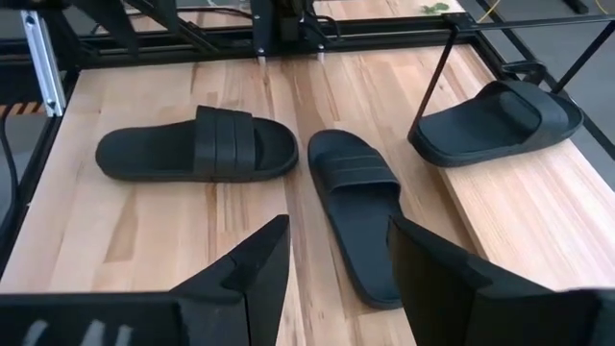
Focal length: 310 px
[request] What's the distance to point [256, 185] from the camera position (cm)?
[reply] 41.6
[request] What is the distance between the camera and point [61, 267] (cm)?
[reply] 34.4
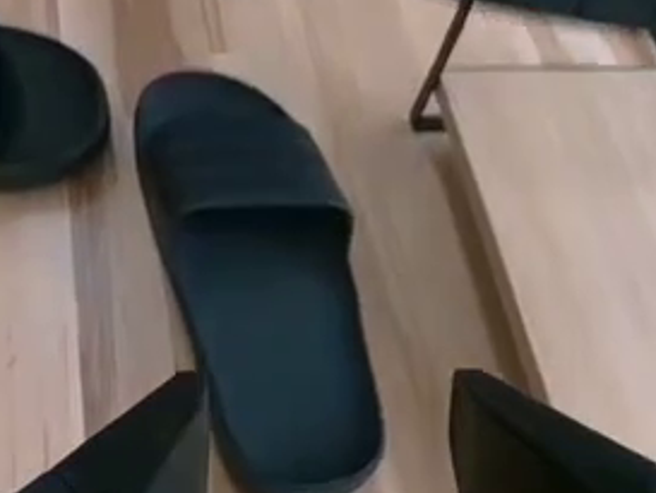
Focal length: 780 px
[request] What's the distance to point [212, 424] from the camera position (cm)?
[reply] 34.1
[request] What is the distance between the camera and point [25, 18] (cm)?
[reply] 46.5
